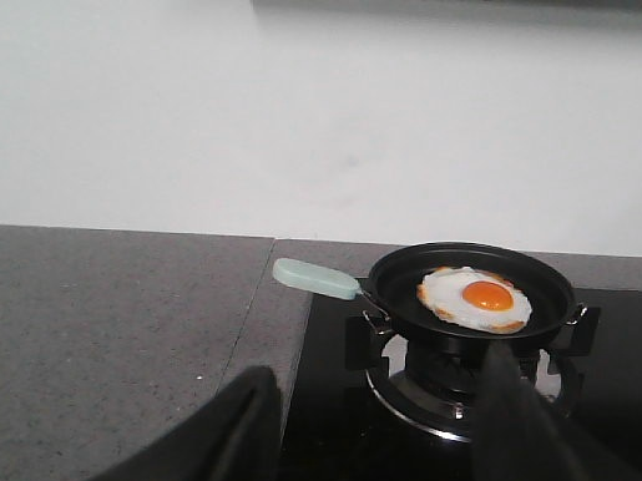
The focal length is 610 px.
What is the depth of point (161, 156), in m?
0.707
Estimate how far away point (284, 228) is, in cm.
75.5
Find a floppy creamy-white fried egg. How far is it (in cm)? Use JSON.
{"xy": [478, 299], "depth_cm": 48.3}
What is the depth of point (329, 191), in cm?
73.2
